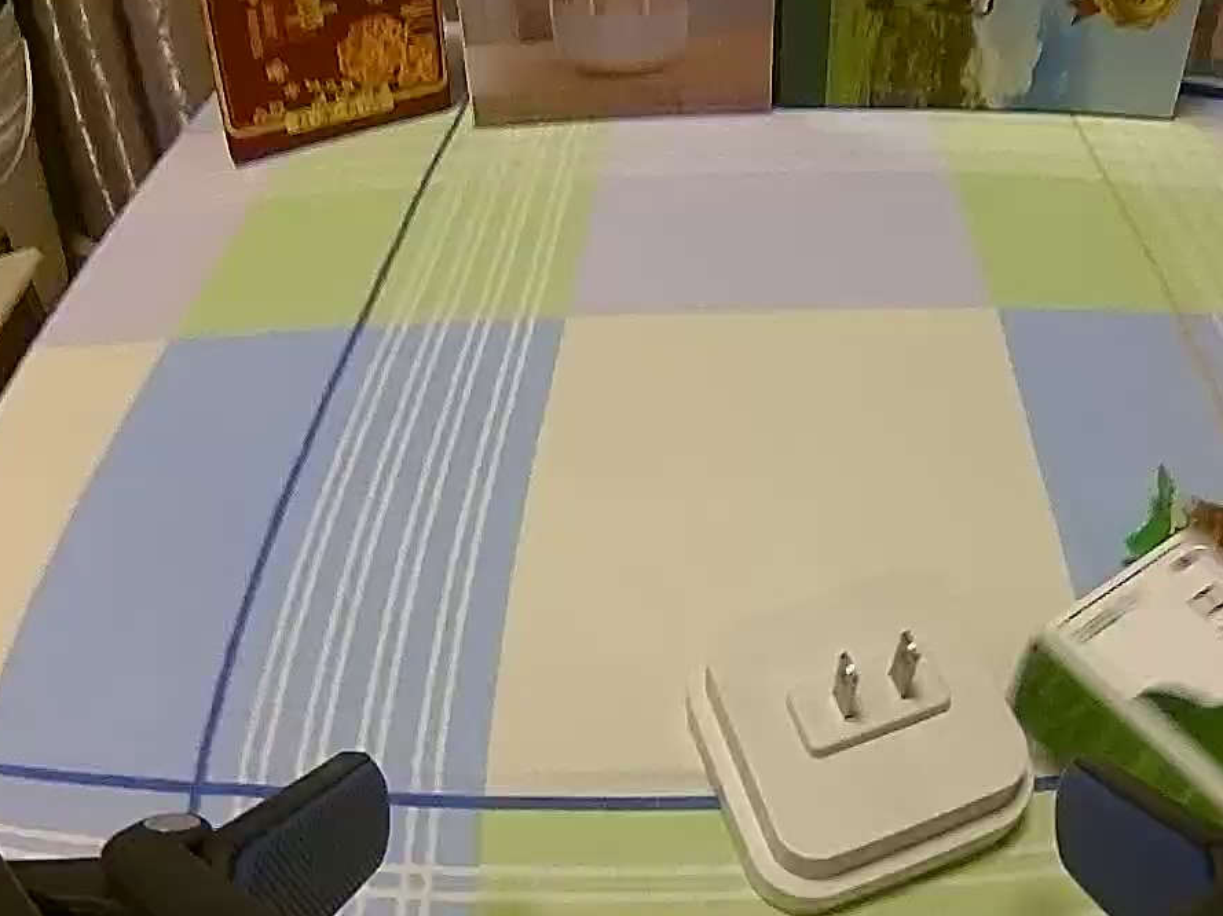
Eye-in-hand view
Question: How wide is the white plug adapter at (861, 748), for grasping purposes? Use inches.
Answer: 2.5

